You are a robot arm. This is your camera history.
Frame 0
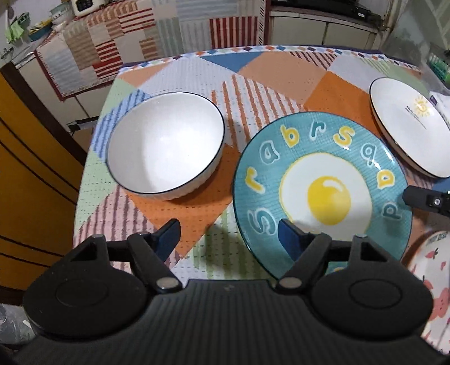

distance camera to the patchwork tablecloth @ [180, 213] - 211 millimetres.
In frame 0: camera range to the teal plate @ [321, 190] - 206 millimetres.
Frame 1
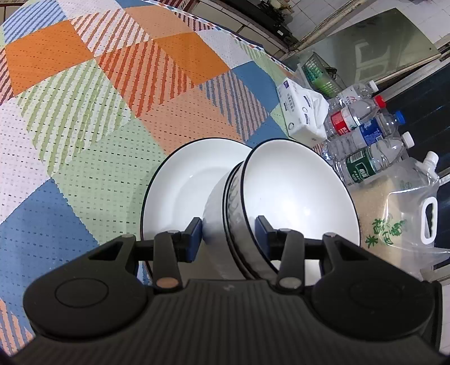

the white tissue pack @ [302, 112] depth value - 391 millimetres.
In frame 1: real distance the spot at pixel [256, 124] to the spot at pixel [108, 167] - 261 millimetres.
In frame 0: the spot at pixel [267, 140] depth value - 218 millimetres.
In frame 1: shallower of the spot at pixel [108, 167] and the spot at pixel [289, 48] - The spot at pixel [108, 167].
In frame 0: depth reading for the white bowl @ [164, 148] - 232 millimetres.
